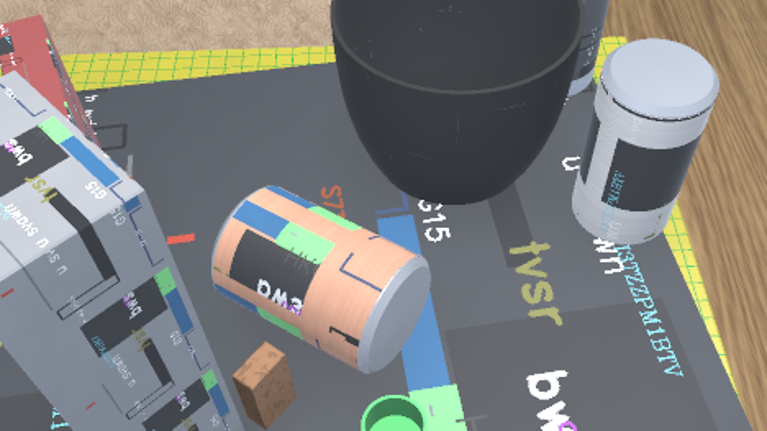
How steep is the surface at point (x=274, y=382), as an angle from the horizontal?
90°
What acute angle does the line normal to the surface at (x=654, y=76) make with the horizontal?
90°
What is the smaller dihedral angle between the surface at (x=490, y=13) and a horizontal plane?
83°
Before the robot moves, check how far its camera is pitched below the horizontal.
50°
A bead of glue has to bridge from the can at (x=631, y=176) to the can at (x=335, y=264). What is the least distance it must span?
120 mm
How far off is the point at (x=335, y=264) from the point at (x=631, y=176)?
185 mm
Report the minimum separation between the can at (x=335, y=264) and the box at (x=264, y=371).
20 mm
